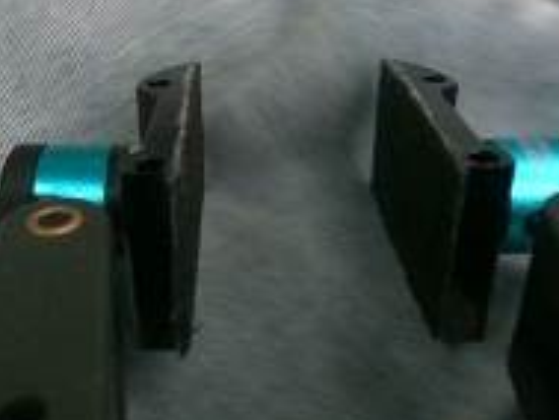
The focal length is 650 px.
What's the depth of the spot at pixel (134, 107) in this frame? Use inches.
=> 4.5 inches
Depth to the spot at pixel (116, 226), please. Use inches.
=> 3.2 inches
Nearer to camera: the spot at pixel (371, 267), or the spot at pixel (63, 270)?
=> the spot at pixel (63, 270)
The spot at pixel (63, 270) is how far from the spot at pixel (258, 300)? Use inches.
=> 1.8 inches
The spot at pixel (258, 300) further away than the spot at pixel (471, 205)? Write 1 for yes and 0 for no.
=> 1
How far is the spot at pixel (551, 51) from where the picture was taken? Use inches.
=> 4.8 inches
